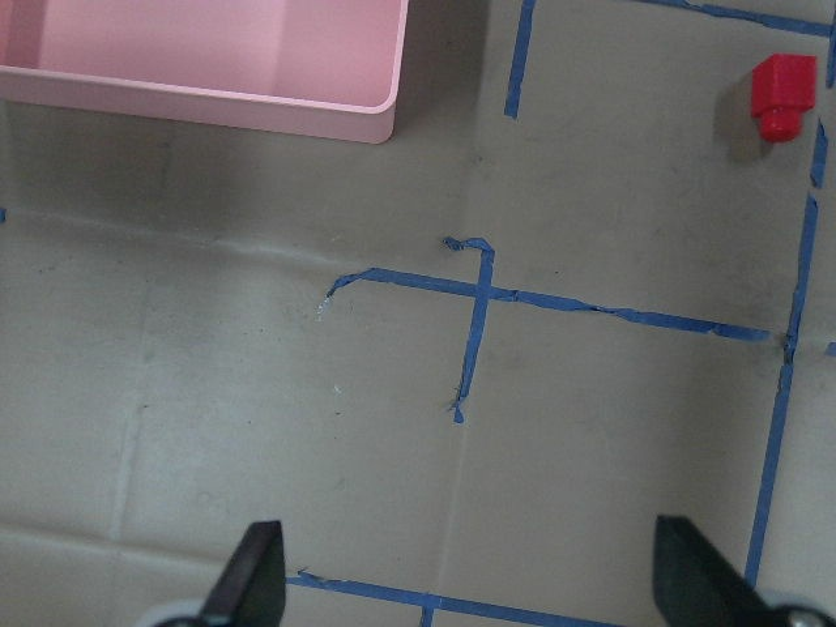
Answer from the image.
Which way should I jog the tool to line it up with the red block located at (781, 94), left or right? I'm going with right.
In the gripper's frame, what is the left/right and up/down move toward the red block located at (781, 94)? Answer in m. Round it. Move 0.24 m right and 0.18 m up.
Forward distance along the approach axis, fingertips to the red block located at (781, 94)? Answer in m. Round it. 0.29 m more.
